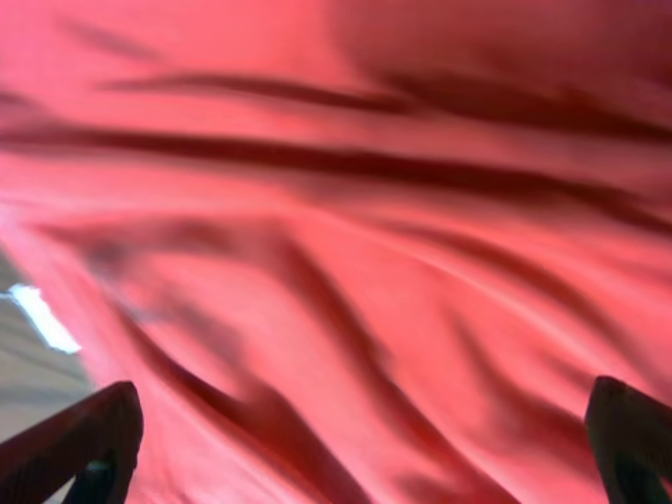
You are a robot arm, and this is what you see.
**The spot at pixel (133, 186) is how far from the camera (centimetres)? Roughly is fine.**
19 centimetres

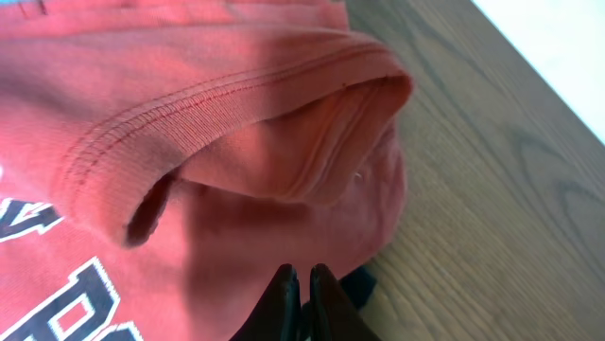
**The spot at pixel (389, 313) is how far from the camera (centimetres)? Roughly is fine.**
29 centimetres

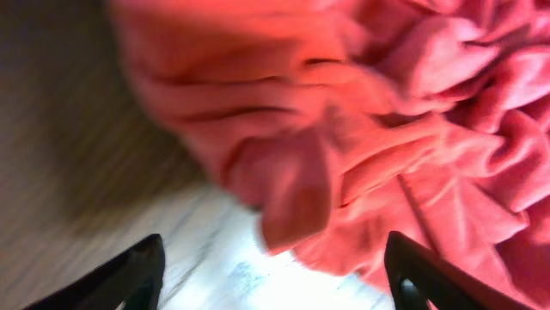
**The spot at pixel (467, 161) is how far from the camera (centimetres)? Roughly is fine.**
15 centimetres

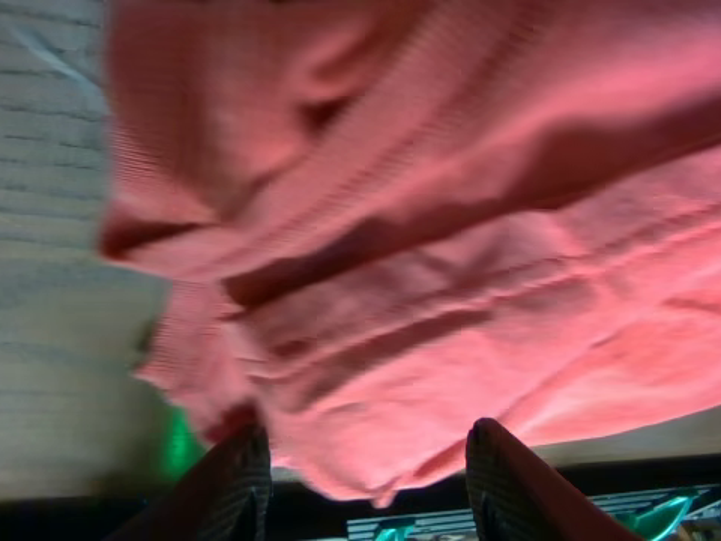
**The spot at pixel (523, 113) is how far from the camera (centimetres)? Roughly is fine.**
11 centimetres

